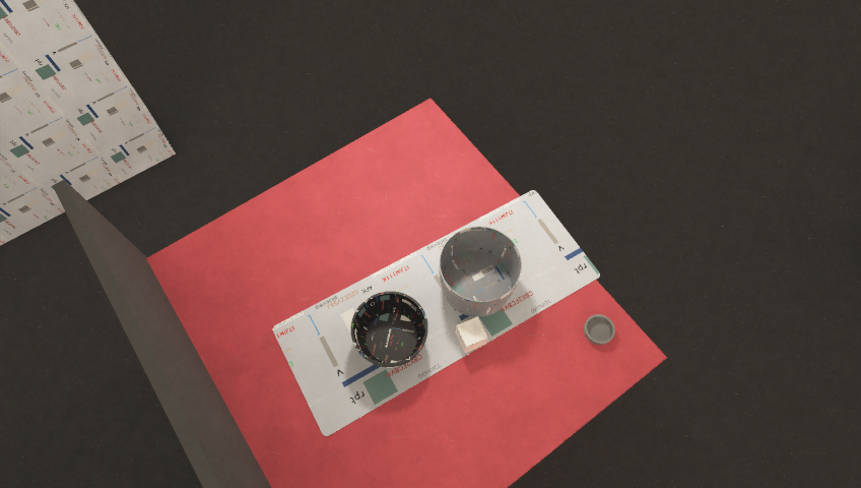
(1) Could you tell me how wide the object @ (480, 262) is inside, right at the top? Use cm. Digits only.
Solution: 15
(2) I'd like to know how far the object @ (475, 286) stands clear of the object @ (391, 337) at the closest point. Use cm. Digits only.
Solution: 6
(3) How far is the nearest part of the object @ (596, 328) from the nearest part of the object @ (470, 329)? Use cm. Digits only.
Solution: 19
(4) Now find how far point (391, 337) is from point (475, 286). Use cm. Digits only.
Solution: 20
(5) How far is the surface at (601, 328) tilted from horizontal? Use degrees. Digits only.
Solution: 1
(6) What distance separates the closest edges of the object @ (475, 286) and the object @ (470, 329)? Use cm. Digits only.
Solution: 1
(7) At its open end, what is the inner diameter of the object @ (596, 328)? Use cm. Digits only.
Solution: 5
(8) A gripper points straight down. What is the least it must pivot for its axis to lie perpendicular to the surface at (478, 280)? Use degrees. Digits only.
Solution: 0
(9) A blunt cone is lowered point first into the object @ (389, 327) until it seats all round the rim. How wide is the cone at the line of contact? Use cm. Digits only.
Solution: 13
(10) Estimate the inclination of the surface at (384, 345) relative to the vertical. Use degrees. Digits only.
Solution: 90
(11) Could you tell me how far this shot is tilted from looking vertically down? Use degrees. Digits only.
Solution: 26
